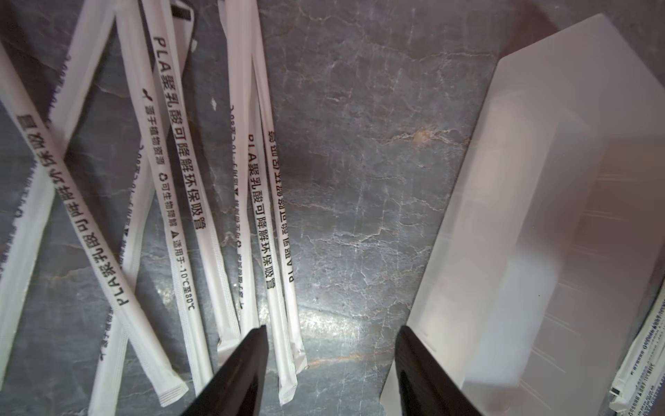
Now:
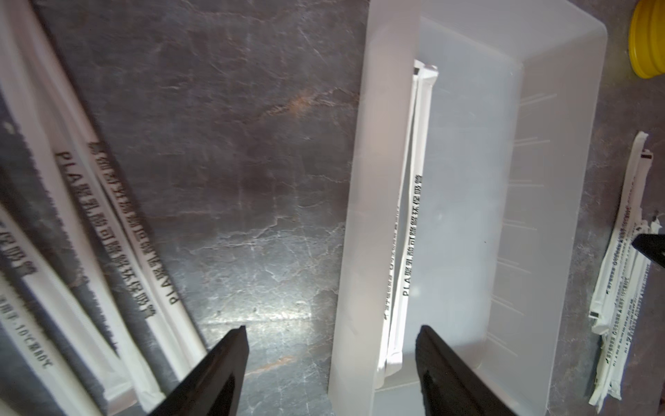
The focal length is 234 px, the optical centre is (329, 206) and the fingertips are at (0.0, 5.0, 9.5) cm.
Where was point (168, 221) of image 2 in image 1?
[302, 209]
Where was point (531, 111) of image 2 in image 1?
[607, 186]
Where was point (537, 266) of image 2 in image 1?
[589, 330]
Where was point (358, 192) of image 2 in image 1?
[453, 223]
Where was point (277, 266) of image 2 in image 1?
[370, 271]
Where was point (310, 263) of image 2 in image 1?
[395, 276]
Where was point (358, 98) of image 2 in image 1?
[469, 141]
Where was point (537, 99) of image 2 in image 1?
[615, 178]
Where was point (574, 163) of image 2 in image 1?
[646, 247]
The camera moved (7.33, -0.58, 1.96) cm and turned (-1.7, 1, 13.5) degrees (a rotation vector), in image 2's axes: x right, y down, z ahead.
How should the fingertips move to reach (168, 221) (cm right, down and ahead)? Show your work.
Same point in image 1: (302, 209)
Lens distortion: small
Corrected for the turn = (302, 209) rotated by (1.7, -1, -13.5) degrees = (299, 209)
Disparity in x = 299 - 168 = 131 px
Pixels from centre = 299 - 329 = -30 px
Depth = (focal length * move right - pixels from centre * move ahead) / disparity = (234 * 7.33 - (-30) * 1.96) / 131 = (1715.22 - (-58.8)) / 131 = 1774.02 / 131 = 13.5 cm
Right of the camera = (x - centre x) * depth / focal length = (168 - 329) * 13.5 / 234 = -9.3 cm
Down from the camera = (y - centre y) * depth / focal length = (221 - 206) * 13.5 / 234 = 0.9 cm
Offset = (right, down, depth) - fingertips = (-9.3, 0.9, 13.5) - (0.0, 5.0, 9.5) = (-9.3, -4.1, 4.0) cm
Would closing now pinch that exact spot? no
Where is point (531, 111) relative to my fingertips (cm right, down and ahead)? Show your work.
Same point in image 1: (607, 186)
Lens distortion: small
Corrected for the turn = (607, 186) rotated by (1.7, -1, -13.5) degrees = (586, 116)
Disparity in x = 586 - 531 = 55 px
Pixels from centre = 586 - 329 = 257 px
Depth = (focal length * move right - pixels from centre * move ahead) / disparity = (234 * 7.33 - 257 * 1.96) / 55 = (1715.22 - 503.72) / 55 = 1211.5 / 55 = 22.0 cm
Right of the camera ~ 19.1 cm
Down from the camera ~ -8.4 cm
Offset = (right, down, depth) - fingertips = (19.1, -8.4, 22.0) - (0.0, 5.0, 9.5) = (19.1, -13.4, 12.5) cm
Would closing now pinch that exact spot? no
